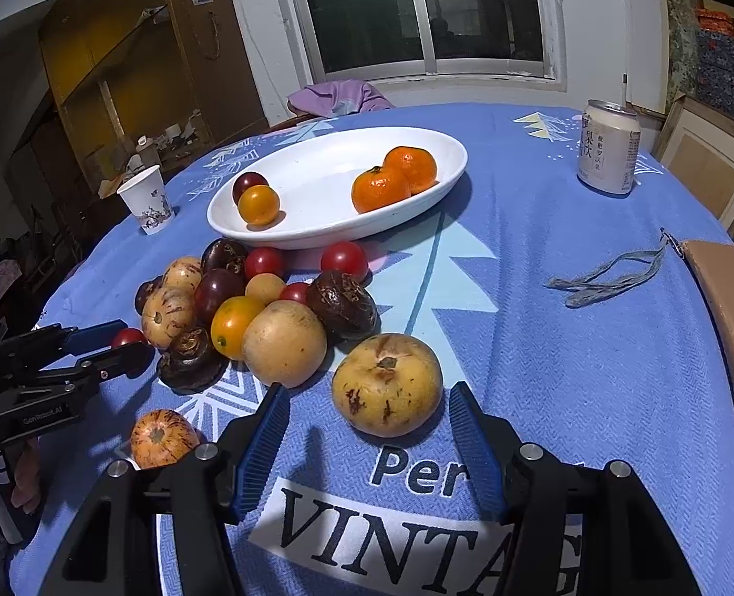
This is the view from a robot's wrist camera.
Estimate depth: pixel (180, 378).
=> 161 mm
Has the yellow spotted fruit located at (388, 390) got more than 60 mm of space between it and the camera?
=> yes
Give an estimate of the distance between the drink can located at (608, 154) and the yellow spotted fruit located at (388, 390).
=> 296 mm
